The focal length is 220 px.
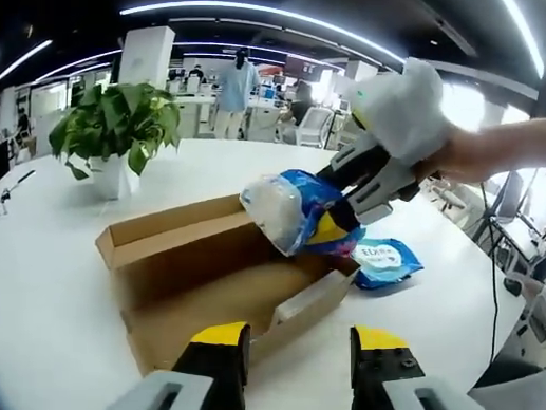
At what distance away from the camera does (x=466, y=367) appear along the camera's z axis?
0.190 meters

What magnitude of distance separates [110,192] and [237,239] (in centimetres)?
40.9

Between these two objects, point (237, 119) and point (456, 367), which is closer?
point (456, 367)

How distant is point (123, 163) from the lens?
0.439m

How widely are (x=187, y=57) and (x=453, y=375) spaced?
719.3 centimetres

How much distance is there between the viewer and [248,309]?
11.54 inches

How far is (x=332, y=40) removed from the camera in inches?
153.95

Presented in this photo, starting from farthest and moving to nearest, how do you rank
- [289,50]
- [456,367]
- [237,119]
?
[289,50]
[237,119]
[456,367]

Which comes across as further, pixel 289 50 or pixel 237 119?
pixel 289 50

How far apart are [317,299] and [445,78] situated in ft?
17.657

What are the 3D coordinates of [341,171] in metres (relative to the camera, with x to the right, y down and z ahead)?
(0.074, -0.037, 0.233)

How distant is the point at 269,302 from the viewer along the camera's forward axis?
1.010 feet

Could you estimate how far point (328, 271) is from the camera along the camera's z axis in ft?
1.069

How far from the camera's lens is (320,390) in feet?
0.643

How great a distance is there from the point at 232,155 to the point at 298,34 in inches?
190.76

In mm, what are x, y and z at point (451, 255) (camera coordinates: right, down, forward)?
(519, 139, 486)

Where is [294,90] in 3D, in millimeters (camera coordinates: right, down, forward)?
(255, -1634, 2862)

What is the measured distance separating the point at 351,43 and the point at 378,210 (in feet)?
17.545

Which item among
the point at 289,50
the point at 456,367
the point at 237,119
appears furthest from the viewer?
the point at 289,50

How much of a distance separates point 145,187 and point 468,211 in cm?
279.1

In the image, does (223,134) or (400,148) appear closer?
(400,148)

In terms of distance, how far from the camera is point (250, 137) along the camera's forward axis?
3039mm

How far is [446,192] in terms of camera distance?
2145 mm
